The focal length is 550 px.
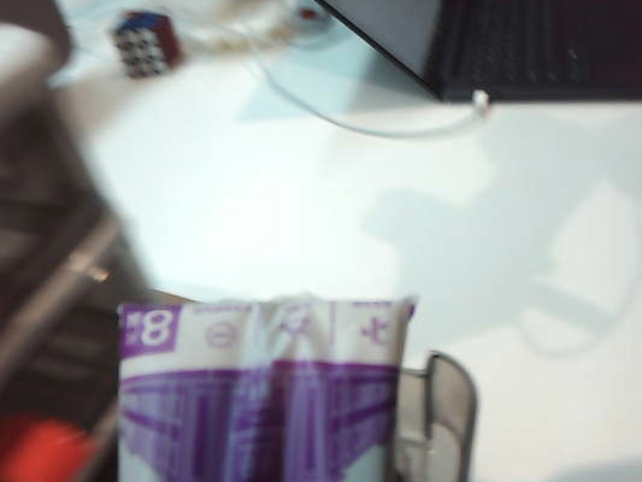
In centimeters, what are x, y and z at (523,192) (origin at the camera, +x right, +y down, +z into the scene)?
(16.0, -3.9, 43.4)

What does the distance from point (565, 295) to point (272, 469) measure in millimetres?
325

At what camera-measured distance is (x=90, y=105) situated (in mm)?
656

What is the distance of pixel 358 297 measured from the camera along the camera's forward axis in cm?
37.8

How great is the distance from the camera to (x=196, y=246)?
0.442m

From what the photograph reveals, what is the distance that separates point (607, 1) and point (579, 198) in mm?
326

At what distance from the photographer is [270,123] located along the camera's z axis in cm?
56.8

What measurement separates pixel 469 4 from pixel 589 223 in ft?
1.243

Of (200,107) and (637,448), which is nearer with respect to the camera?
(637,448)

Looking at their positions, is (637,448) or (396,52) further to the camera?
(396,52)

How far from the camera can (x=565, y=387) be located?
12.07 inches

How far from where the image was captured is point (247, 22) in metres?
0.678

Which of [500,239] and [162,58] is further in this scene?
[162,58]

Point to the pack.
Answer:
[264, 424]

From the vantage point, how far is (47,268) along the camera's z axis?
14.4cm

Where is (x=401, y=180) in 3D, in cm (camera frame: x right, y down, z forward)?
(6.9, -5.2, 46.8)

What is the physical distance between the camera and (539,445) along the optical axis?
0.284 m

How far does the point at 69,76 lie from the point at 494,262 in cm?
60.9
